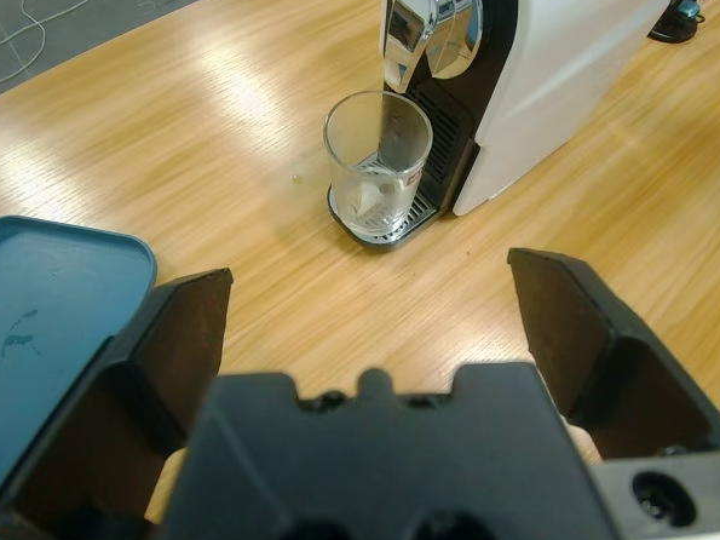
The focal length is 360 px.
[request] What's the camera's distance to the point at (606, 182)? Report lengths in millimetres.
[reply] Its depth is about 372 mm.
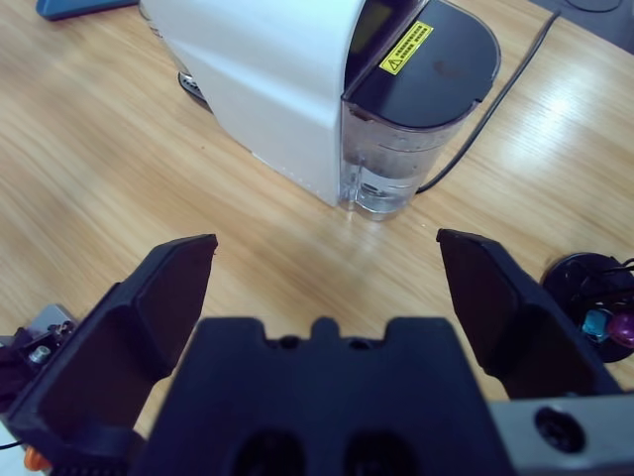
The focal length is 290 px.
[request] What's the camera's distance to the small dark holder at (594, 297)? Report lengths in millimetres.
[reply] Its depth is about 284 mm.
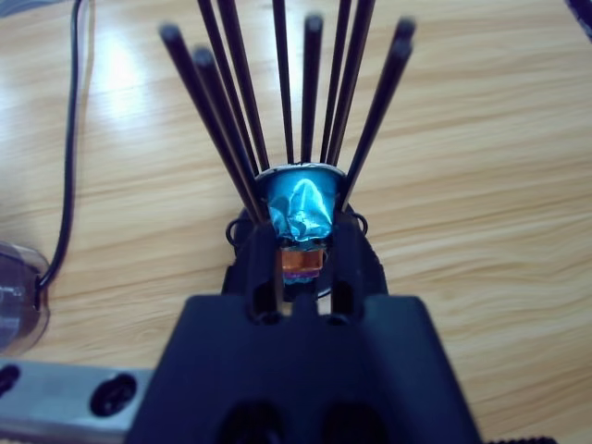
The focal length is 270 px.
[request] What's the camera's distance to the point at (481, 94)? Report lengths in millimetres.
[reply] Its depth is about 284 mm.
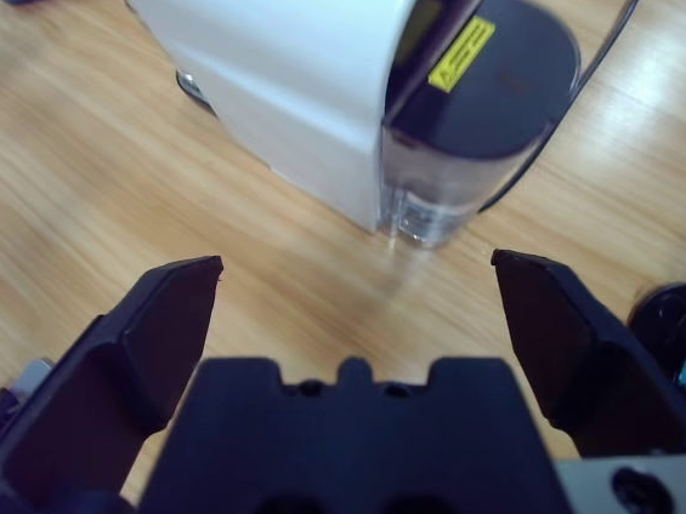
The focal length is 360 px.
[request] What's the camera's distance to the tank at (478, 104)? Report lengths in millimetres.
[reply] Its depth is about 176 mm.
